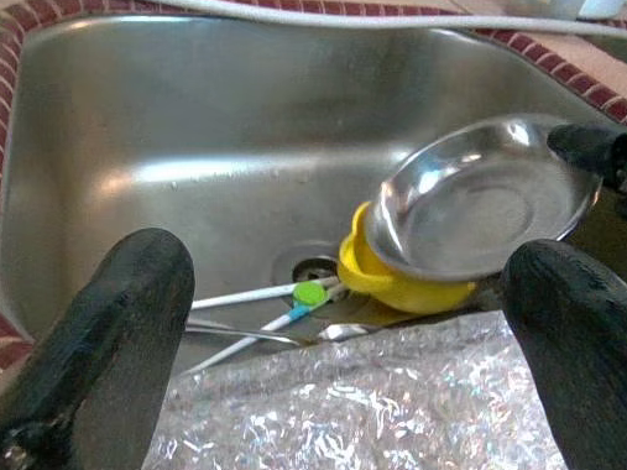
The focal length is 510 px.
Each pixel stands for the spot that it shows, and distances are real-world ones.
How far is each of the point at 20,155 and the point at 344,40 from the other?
0.281 m

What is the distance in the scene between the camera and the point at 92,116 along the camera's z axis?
14.35 inches

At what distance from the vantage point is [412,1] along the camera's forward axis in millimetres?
471

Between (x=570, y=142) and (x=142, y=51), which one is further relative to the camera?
(x=142, y=51)

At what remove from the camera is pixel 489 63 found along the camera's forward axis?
0.454 meters

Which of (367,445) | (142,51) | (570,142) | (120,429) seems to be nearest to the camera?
(120,429)

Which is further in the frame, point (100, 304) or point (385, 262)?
point (385, 262)

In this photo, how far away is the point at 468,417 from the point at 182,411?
2.75 inches

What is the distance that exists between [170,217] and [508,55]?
330mm

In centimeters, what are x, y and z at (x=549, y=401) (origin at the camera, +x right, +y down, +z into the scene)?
(4.2, 2.9, 8.7)

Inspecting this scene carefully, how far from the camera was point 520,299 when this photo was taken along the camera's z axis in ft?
0.318

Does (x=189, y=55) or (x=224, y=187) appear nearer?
(x=189, y=55)

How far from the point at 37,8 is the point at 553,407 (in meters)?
0.367

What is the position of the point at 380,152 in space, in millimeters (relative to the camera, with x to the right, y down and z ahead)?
(68, -85, 512)

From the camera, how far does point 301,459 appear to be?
11.0 cm

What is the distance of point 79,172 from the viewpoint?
1.195ft

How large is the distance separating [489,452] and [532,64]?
1.306 feet

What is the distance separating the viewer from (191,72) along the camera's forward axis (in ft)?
1.297

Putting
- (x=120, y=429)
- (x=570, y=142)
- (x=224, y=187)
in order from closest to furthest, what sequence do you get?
1. (x=120, y=429)
2. (x=570, y=142)
3. (x=224, y=187)

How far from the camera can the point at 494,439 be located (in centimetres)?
12.0

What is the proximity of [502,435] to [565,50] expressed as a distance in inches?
16.44

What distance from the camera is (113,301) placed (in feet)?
0.238

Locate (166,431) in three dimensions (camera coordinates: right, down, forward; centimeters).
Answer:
(-3.3, 4.4, 11.0)
